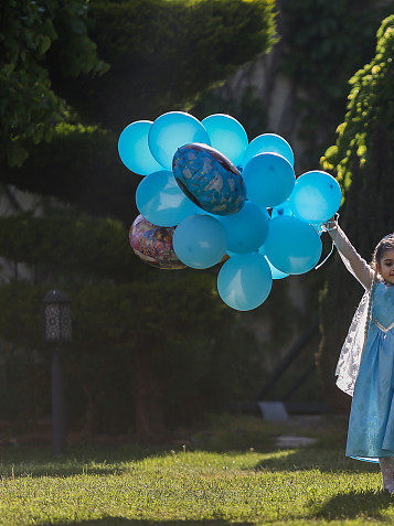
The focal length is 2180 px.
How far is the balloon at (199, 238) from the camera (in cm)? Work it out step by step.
Edges: (199, 214), (199, 269)
Real size ≈ 25.0 cm
Size in the image = 269 - 214 = 55 px
Depth = focal length · real size / size in the image = 2180 · 25.0 / 55 = 990.9 cm
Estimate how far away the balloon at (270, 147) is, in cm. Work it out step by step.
Edges: (246, 151), (294, 158)
Real size ≈ 25.0 cm
Size in the image = √((294 - 246)² + (158 - 151)²) = 49 px
Depth = focal length · real size / size in the image = 2180 · 25.0 / 49 = 1112.2 cm
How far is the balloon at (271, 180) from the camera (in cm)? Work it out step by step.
Edges: (267, 152), (267, 207)
Real size ≈ 25.9 cm
Size in the image = 207 - 152 = 55 px
Depth = focal length · real size / size in the image = 2180 · 25.9 / 55 = 1026.6 cm
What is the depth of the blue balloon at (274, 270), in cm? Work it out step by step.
Edges: (263, 255), (288, 276)
Real size ≈ 16.4 cm
Size in the image = √((288 - 263)² + (276 - 255)²) = 33 px
Depth = focal length · real size / size in the image = 2180 · 16.4 / 33 = 1083.4 cm
